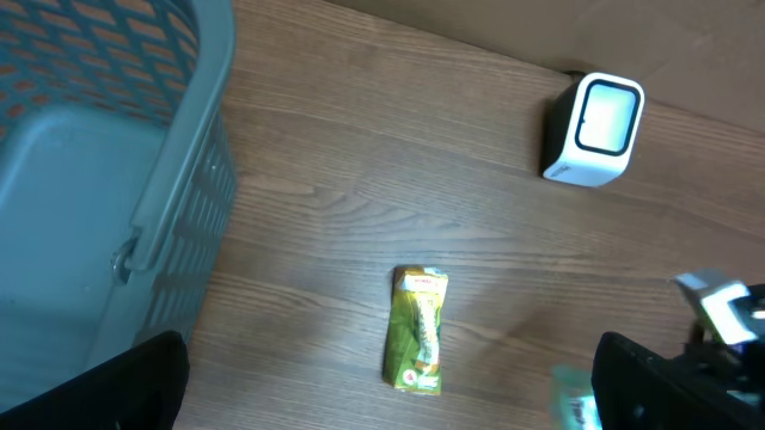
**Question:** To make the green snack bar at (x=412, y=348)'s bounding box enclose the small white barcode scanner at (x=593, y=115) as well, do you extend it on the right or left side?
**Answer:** right

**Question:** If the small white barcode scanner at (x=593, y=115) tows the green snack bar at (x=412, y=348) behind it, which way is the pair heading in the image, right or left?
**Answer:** right

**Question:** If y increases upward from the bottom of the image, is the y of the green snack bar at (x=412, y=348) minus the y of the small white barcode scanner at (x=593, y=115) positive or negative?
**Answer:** negative

